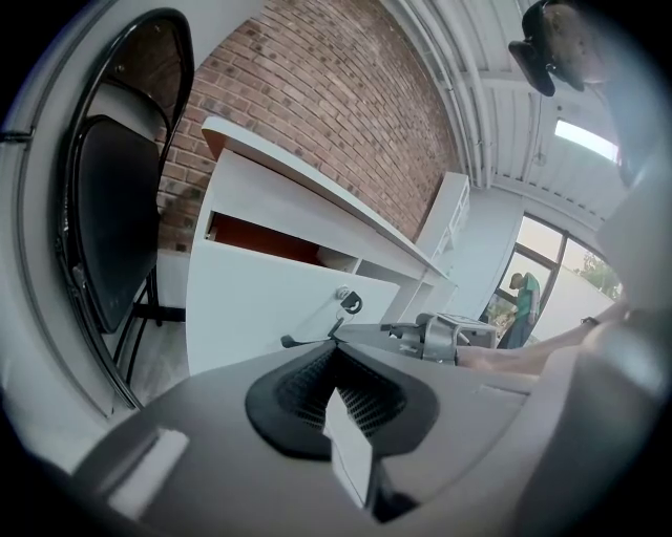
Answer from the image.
**How far does the camera sit from the spot at (473, 215)? Report lengths in cm. Digits only.**
225.6

**What's the distance to the spot at (313, 379) from the camera position? Report lengths in cm. Digits only.**
7.9

**The spot at (406, 133) is how far from the camera? Report lengths in cm. Digits only.**
100.7

**Estimate the distance between the camera and the spot at (308, 380). Report lengths in cm. Digits only.**
7.4

**Give me the depth of the spot at (334, 241). Report lengths in cm. Digits only.**
31.0

**Depth reading at the spot at (446, 338)? Report lengths in cm. Digits only.**
12.7

**Is the spot at (256, 171) less than 40 centimeters from the camera? Answer yes or no.**
yes

**What distance is there between the spot at (256, 171) and the spot at (334, 241)? Report lengths in cm. Digits only.**
18.3

